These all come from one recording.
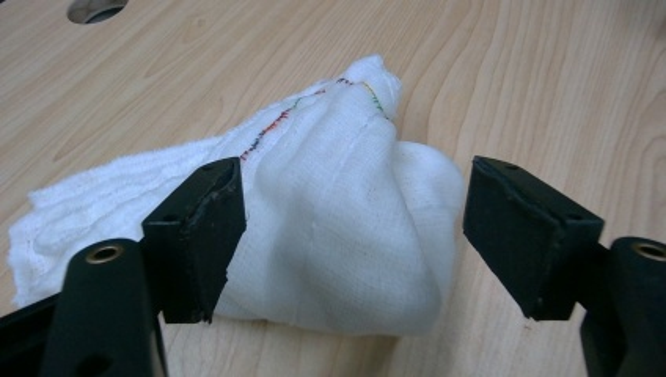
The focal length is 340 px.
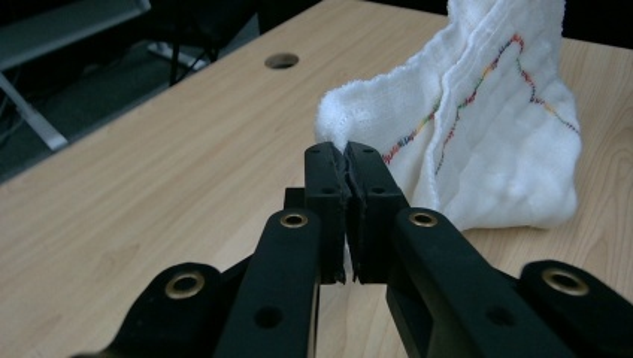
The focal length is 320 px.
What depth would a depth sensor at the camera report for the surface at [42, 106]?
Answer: 163.2 cm.
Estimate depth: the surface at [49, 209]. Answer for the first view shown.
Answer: 17.6 cm.
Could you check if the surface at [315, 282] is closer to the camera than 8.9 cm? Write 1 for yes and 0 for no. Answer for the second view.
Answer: 1
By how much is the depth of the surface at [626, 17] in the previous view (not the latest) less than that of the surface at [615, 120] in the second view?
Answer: 10.1 cm.
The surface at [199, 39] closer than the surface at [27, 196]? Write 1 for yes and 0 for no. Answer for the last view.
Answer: 0
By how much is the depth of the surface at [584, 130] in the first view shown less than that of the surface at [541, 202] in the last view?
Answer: 4.4 cm.
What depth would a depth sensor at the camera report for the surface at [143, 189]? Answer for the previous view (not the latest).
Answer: 17.9 cm.
